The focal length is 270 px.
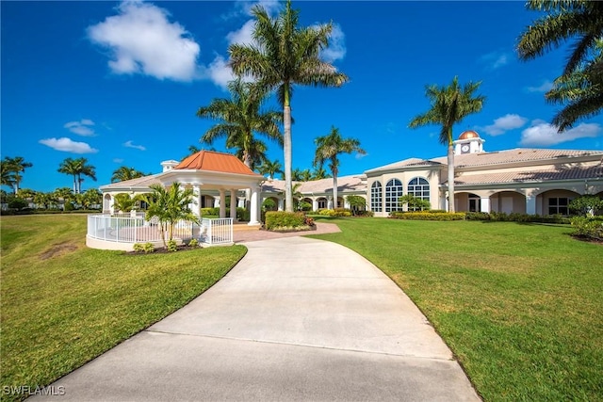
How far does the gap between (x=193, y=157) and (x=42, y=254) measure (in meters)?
9.54

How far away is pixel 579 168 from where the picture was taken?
22.6 m

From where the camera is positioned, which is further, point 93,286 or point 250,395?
point 93,286

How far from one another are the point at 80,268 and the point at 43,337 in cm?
683

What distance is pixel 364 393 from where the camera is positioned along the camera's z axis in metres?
2.64

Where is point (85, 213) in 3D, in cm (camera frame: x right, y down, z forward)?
(-3363, 191, 4241)

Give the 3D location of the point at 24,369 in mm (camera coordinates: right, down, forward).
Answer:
(-3326, 2029, 3279)

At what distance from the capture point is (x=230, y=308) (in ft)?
16.2

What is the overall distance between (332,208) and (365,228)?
71.8ft

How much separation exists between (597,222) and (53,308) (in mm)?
20192

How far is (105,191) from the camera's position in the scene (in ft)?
114

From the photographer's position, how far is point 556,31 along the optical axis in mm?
13273

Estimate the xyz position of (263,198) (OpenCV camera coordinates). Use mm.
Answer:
(-5887, -436, 42062)

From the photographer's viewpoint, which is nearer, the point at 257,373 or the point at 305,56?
the point at 257,373

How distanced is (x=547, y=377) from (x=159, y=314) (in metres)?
5.35

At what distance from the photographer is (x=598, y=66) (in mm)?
13219

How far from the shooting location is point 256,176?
18.2m

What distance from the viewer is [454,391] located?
2678 millimetres

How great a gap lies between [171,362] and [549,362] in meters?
4.32

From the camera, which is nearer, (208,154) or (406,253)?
(406,253)

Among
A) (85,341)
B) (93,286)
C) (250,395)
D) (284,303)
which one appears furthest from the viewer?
(93,286)

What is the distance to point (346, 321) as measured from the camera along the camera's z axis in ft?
14.0

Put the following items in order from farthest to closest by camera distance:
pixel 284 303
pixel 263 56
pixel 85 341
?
pixel 263 56 > pixel 284 303 > pixel 85 341
